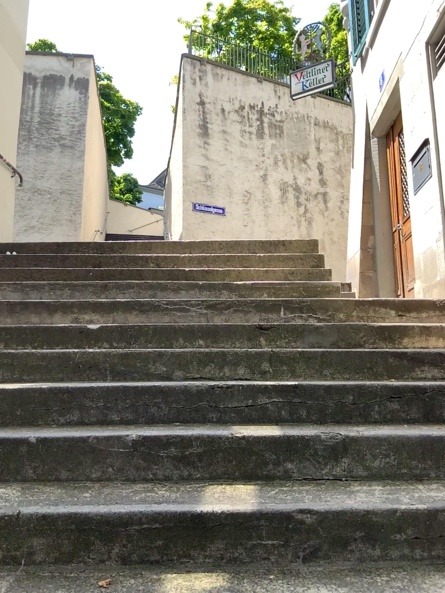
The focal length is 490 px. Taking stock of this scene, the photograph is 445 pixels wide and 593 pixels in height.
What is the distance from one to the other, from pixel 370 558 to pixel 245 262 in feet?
8.60

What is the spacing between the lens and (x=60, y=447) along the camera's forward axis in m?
1.81

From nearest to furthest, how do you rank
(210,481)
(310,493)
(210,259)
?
1. (310,493)
2. (210,481)
3. (210,259)

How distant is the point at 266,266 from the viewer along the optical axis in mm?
3723

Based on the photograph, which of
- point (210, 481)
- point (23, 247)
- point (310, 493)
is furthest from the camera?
point (23, 247)

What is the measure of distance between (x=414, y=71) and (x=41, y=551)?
4.87 metres

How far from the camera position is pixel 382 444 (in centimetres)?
185

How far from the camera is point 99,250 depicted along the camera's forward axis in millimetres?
4180

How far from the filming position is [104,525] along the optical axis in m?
1.46

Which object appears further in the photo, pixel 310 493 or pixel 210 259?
pixel 210 259

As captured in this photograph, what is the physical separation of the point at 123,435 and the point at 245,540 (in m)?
0.62

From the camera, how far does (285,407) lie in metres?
2.10

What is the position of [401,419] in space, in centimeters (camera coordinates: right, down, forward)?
(73, 51, 204)

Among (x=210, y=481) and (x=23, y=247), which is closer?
(x=210, y=481)

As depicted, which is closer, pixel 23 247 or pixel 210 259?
pixel 210 259

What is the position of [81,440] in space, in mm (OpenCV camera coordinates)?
(-526, 538, 1828)

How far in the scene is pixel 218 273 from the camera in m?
3.58

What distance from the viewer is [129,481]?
5.57 feet

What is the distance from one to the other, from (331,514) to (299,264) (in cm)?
250

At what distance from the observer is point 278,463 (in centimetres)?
177

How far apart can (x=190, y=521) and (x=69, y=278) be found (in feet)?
7.97

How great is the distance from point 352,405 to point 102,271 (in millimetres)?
2233

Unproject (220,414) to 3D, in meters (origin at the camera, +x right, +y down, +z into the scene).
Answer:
(-0.01, 0.50, 2.08)
